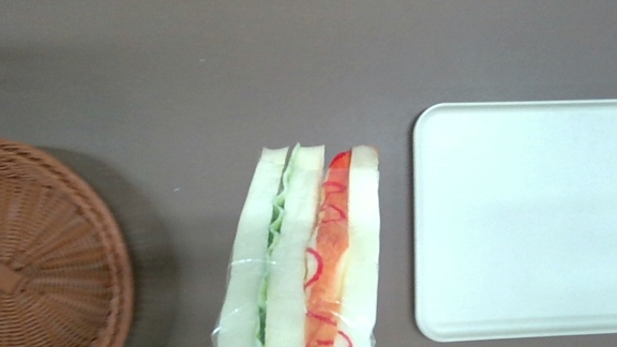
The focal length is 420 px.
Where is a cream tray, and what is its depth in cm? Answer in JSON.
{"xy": [546, 216], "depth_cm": 47.3}
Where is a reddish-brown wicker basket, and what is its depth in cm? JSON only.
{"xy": [38, 292], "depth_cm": 44.4}
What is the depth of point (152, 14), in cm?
43.7
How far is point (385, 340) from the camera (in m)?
0.481
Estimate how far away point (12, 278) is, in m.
0.441
